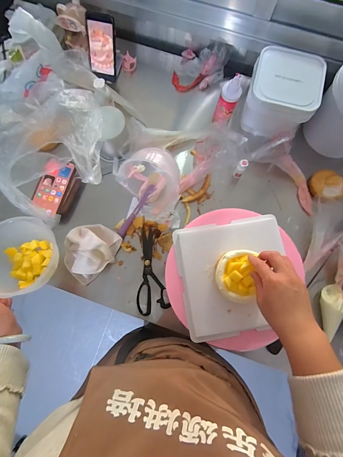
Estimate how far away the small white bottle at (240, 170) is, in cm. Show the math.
Edges: (246, 159), (234, 178)
Actual size ≈ 6.1 cm
Apparent size = √((246 - 234)² + (178 - 159)²) = 22 px
Focal length ≈ 250 px
Distance = focal length · actual size / apparent size = 250 · 6.1 / 22 = 69.3 cm
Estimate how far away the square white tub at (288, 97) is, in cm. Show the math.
Edges: (291, 49), (269, 138)
Actual size ≈ 25.1 cm
Apparent size = √((291 - 269)² + (138 - 49)²) = 92 px
Distance = focal length · actual size / apparent size = 250 · 25.1 / 92 = 68.2 cm
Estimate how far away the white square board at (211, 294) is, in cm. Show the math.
Edges: (213, 224), (233, 336)
Actual size ≈ 23.5 cm
Apparent size = √((233 - 213)² + (336 - 224)²) = 114 px
Distance = focal length · actual size / apparent size = 250 · 23.5 / 114 = 51.5 cm
